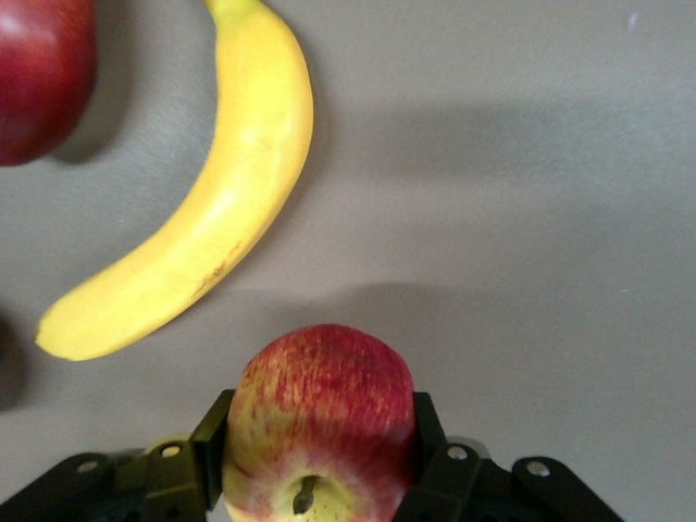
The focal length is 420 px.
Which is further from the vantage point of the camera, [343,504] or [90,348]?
[90,348]

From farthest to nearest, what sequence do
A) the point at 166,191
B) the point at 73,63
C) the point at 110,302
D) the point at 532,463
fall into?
the point at 166,191 > the point at 110,302 > the point at 73,63 > the point at 532,463

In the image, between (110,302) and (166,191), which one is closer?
(110,302)

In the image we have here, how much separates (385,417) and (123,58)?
188mm

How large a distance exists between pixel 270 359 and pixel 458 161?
12.5cm

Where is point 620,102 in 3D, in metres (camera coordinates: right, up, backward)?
(0.122, 0.074, -0.189)

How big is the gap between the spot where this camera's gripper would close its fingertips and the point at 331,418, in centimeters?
4.9

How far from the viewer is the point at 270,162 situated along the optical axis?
0.539ft

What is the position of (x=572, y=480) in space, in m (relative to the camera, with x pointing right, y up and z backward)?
(0.053, -0.052, -0.101)

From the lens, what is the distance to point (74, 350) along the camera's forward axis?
18.9 cm

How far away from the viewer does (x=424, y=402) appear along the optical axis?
147 mm

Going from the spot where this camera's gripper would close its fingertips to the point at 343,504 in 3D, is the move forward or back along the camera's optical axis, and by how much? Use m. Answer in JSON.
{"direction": "back", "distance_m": 0.042}

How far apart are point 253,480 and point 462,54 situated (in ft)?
0.605

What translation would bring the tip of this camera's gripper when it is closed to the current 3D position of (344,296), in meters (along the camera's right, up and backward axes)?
(0.007, 0.047, -0.050)

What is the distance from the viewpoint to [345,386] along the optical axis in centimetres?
12.5

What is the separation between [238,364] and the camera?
0.739 ft

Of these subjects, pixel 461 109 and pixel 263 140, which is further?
pixel 461 109

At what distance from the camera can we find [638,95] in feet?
0.617

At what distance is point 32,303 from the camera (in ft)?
0.715

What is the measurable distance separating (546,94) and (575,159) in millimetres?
33

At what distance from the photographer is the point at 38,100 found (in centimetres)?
15.3

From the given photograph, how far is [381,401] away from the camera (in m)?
0.125

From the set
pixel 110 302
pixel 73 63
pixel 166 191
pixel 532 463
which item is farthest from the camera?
pixel 166 191

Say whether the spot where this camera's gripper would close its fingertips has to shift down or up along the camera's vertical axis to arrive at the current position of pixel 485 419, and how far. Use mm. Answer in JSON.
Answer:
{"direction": "down", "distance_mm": 23}

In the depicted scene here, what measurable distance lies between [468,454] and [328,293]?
0.383 ft

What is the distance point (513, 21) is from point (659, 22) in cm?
6.2

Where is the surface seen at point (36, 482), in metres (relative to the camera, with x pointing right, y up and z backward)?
(-0.075, -0.052, -0.100)
